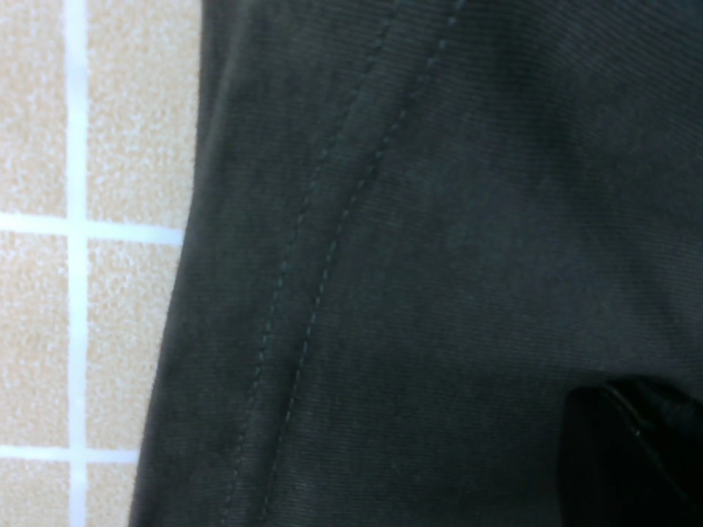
lens-to-point at (447,394) distance (centimetres)	10.1
measured depth of the point at (12,73) (centimetres)	8.8
the point at (370,184) distance from viewpoint (centimetres)	9.0
the point at (91,146) distance from lens (centimetres)	9.2
the point at (447,394) ↔ the point at (439,259) distance (centimetres)	2.2
the point at (85,88) depth estimate (centimetres)	8.9
